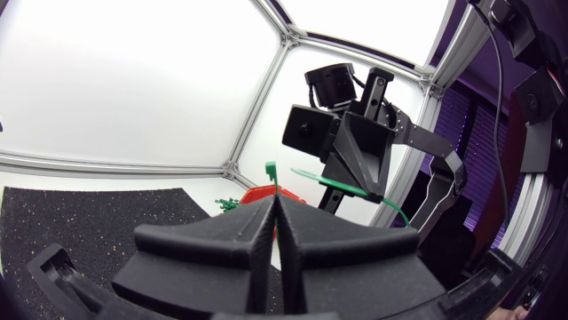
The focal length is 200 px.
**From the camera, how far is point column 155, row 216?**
0.420 meters.

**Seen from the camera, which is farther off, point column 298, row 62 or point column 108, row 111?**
Point column 298, row 62.

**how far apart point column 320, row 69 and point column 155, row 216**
0.487 meters.

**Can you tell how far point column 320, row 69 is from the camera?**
0.240 meters.

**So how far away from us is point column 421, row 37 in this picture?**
0.454 meters.

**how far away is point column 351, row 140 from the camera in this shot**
0.138 meters.

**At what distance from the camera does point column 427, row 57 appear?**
0.523 meters.

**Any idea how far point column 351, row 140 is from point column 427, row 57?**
0.700 meters.

